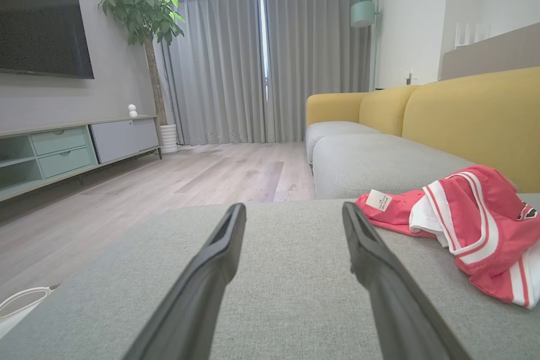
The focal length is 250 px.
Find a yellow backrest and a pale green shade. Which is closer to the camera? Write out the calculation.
Yellow backrest: pixel (522, 120), depth ≈ 73.1 cm
Pale green shade: pixel (360, 18), depth ≈ 280.2 cm
Depths: 73.1 < 280.2
Closer: yellow backrest
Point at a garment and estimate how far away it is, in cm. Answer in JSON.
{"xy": [518, 259], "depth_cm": 25.2}
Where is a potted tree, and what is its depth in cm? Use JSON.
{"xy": [149, 16], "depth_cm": 259.6}
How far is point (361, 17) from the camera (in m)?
2.798
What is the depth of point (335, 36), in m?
3.375
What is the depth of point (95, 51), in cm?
230.1
